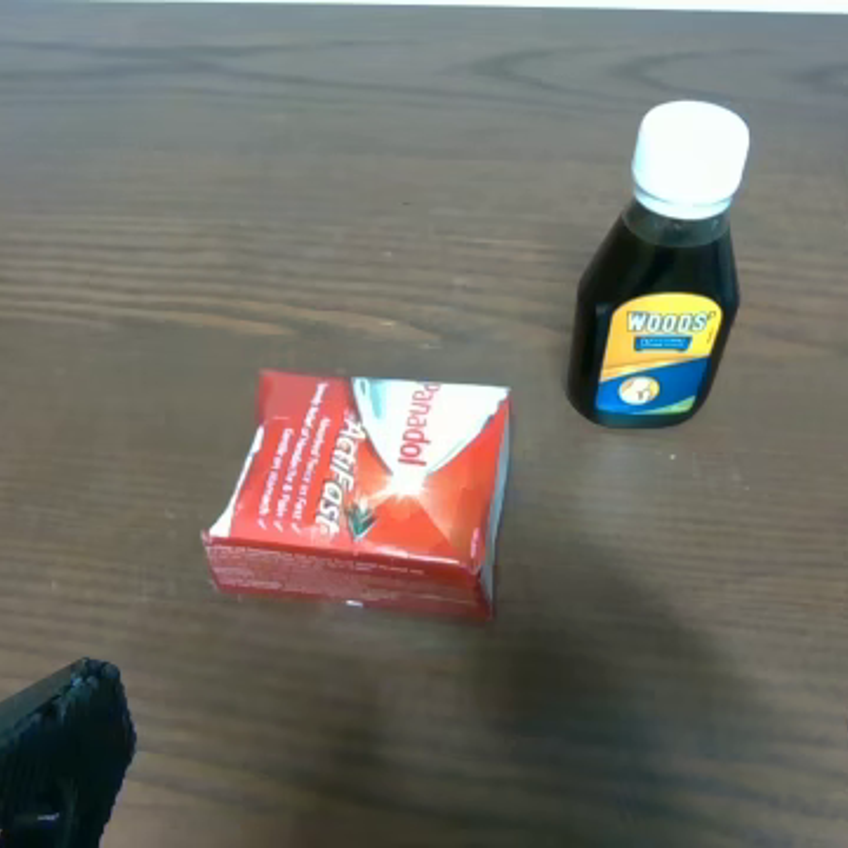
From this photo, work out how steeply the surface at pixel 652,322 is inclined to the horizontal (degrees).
89 degrees

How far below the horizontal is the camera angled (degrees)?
49 degrees

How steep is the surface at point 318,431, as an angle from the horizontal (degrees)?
1 degree

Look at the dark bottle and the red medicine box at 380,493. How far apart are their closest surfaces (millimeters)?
32 mm

